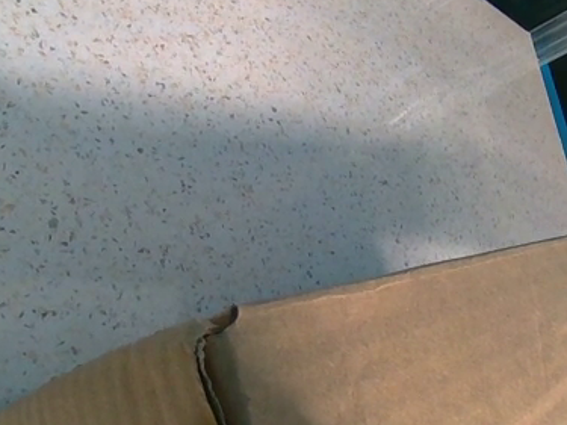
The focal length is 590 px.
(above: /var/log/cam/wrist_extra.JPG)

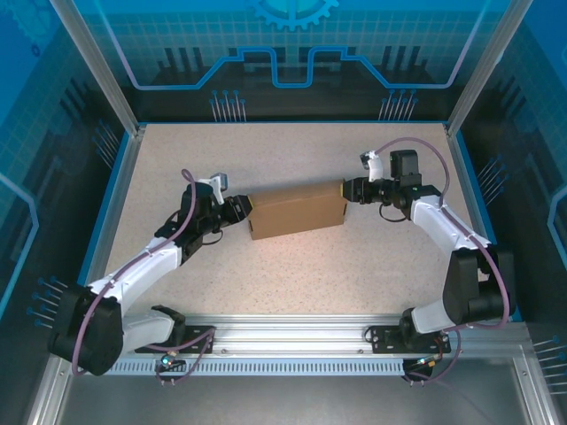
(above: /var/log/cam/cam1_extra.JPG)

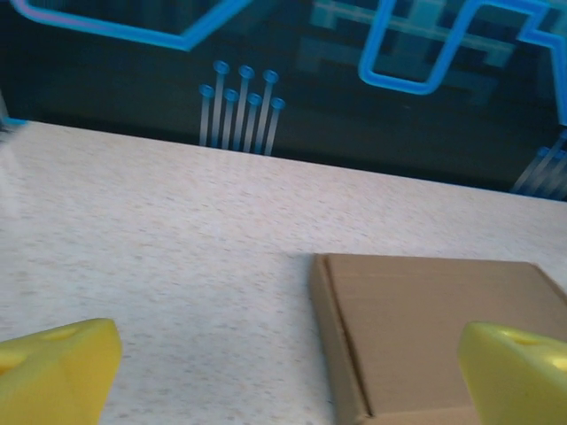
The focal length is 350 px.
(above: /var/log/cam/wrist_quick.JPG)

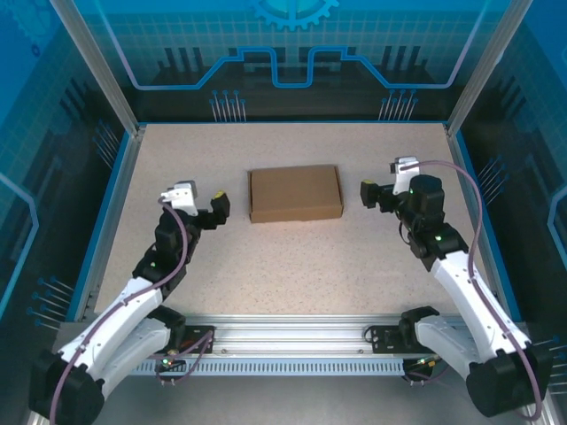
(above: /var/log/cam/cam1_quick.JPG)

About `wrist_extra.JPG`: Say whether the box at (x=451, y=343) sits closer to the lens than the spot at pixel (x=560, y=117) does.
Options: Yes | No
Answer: Yes
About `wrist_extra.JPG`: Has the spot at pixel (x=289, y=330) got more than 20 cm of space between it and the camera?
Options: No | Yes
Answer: No
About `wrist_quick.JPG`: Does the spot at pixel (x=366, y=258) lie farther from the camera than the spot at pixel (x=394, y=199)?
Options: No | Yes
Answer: No
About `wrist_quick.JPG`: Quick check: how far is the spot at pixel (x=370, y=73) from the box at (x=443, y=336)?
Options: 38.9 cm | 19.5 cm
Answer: 38.9 cm
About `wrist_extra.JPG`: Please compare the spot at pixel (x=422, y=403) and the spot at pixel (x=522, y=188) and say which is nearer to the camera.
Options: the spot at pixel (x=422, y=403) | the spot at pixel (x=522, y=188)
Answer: the spot at pixel (x=422, y=403)
